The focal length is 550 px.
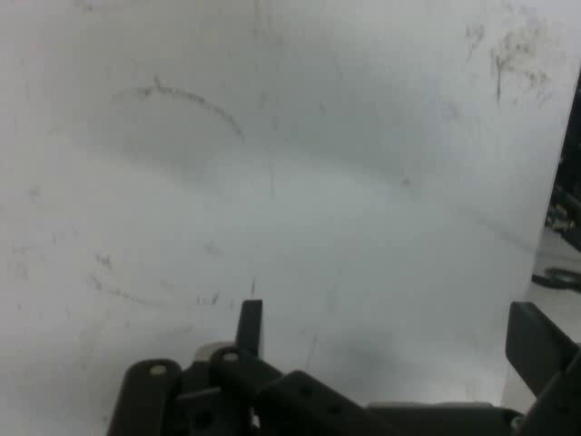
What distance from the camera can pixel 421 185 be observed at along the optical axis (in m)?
0.26

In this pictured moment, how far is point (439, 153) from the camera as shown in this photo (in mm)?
259

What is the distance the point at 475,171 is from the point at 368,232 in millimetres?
58

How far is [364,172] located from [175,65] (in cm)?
10.1

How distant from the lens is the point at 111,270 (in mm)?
272

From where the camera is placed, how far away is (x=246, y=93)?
25.5cm

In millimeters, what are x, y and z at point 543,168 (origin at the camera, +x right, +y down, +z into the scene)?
(118, -23, 259)

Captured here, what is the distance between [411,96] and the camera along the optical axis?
25.5 centimetres

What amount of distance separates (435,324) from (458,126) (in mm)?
97

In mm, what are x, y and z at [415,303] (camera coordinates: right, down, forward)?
(61, 43, 272)

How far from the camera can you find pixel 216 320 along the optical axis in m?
0.28

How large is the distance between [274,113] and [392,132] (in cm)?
5.6

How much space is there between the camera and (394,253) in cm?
26.8

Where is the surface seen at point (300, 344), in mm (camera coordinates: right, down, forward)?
(5, 64, 277)

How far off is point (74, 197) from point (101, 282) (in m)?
0.04

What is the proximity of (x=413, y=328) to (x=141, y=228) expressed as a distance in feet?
0.47

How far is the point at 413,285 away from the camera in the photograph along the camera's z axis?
271 mm

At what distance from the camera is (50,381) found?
283mm
